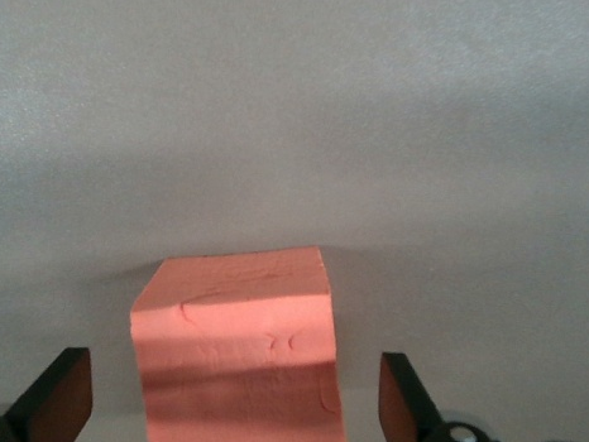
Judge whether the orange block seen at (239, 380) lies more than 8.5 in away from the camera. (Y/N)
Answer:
N.
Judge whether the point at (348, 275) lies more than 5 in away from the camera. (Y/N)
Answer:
Y.
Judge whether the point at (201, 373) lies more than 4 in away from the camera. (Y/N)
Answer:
Y.
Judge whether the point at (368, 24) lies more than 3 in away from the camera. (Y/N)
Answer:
Y.
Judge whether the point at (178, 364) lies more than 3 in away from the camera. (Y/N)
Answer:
Y.
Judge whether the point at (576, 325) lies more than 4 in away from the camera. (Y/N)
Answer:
Y.
